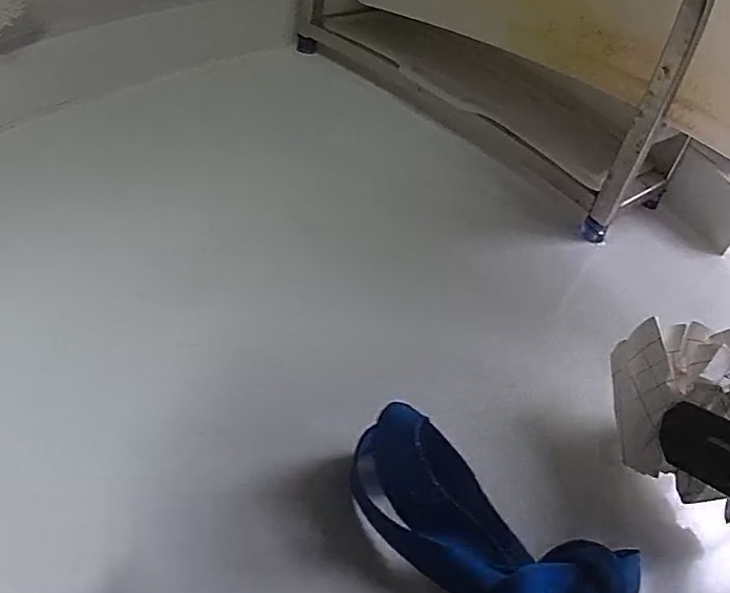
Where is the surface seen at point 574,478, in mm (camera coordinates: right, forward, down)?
(69, 195, 55)

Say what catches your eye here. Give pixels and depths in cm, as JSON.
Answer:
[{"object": "blue strap", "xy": [492, 534], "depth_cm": 15.6}]

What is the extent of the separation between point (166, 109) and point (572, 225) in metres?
0.205

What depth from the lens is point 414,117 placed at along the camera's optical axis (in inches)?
13.51

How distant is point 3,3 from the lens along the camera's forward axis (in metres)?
0.235

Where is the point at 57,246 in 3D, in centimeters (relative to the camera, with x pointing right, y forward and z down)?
(-11.4, 22.3, -2.3)

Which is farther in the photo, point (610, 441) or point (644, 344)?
point (610, 441)

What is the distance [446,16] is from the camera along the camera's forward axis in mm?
312

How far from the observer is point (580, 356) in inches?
9.28

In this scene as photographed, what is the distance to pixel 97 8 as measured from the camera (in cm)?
28.2

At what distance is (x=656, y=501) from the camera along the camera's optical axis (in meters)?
0.195

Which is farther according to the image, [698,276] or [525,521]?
[698,276]

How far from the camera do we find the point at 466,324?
0.764 feet

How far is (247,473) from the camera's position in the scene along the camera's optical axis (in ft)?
0.563

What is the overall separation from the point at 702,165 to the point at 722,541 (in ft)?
0.682

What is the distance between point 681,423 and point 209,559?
0.135 m

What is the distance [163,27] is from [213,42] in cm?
3.5

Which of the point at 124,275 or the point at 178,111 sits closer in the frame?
the point at 124,275
